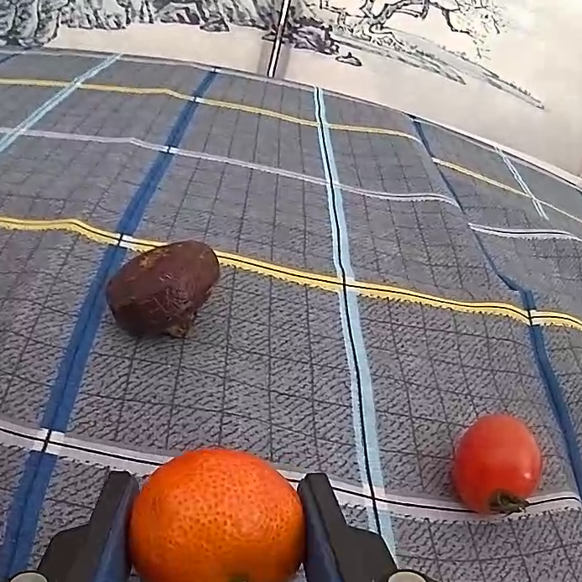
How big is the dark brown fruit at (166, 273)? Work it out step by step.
Real size ≈ 3.8 cm
Edge pixels: (132, 333), (186, 241)
Size in the image = √((186 − 132)² + (333 − 241)²) = 107 px
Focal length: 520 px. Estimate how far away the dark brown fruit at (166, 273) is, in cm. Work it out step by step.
Depth = focal length × real size ÷ size in the image = 520 × 3.8 ÷ 107 = 18.5 cm
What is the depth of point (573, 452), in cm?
18.2
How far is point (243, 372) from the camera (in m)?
0.19
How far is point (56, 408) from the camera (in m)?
0.16
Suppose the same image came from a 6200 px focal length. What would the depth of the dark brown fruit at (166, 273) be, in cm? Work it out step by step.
Depth = focal length × real size ÷ size in the image = 6200 × 3.8 ÷ 107 = 220.2 cm
